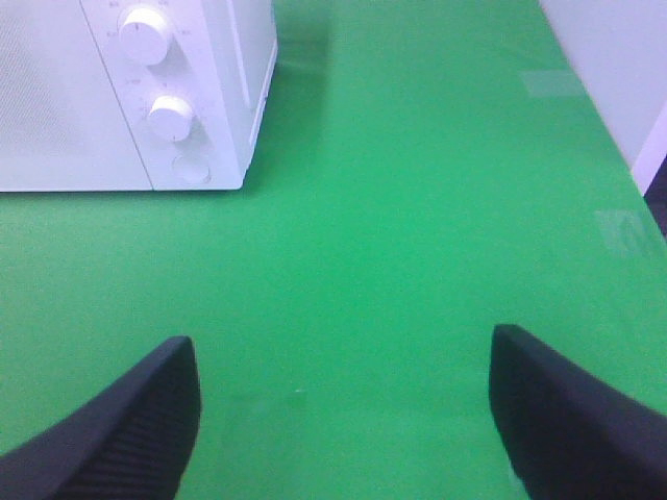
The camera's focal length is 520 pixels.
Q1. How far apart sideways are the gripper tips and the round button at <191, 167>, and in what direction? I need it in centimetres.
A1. About 13.1 cm left.

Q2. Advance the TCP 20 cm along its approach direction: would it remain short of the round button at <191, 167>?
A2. Yes

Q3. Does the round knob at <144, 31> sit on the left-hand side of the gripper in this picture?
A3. Yes

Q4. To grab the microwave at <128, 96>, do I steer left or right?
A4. That's left.

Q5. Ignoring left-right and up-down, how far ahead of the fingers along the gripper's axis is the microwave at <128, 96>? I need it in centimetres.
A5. Estimated 36.5 cm.

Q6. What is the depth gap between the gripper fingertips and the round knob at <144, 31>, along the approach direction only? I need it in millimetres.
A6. That'd be 322 mm.

